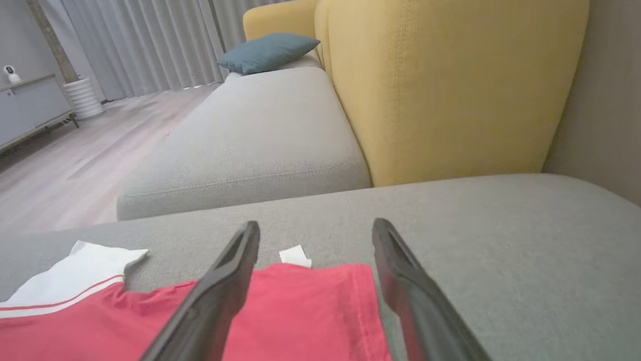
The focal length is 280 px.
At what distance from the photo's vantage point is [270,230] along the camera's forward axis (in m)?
0.345

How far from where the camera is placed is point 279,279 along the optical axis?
247 mm

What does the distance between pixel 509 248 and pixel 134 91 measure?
168.87 inches

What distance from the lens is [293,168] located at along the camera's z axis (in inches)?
22.72

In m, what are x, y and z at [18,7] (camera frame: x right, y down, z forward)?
(-2.783, -1.605, 2.475)

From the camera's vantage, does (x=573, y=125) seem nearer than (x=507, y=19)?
No

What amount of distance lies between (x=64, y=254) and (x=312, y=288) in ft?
1.209

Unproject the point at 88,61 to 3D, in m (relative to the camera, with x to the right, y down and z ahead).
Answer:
(-2.780, -1.436, 3.341)

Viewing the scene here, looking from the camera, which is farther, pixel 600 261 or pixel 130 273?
pixel 130 273

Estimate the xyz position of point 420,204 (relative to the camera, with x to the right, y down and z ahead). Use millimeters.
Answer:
(128, 32, 366)

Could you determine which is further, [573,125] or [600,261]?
[573,125]

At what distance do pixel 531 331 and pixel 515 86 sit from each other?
376 mm

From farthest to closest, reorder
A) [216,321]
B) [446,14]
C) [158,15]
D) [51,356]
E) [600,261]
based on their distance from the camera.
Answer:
[158,15] → [446,14] → [600,261] → [51,356] → [216,321]

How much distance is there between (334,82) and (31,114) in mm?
2534

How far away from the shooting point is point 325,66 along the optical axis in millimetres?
1619

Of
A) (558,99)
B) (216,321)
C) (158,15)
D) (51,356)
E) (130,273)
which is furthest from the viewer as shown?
(158,15)

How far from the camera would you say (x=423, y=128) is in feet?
1.568

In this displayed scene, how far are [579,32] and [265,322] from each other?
564 mm

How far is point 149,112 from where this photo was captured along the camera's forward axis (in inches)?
105.90

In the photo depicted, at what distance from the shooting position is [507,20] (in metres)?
0.403

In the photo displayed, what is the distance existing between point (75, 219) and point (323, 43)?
149.3 cm

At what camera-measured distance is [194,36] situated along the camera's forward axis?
331.3cm

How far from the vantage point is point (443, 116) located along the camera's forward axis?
465mm
